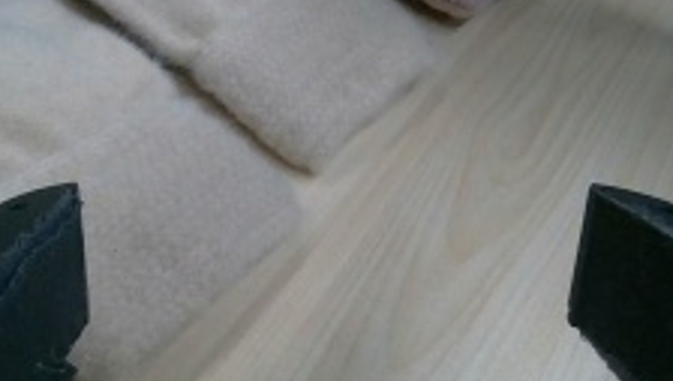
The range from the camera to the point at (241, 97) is 0.19 m.
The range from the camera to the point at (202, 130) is 0.17 m.
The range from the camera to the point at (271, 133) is 0.19 m.
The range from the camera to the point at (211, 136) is 0.17 m.
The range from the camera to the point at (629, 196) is 0.09 m.
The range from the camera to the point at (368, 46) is 0.22 m.
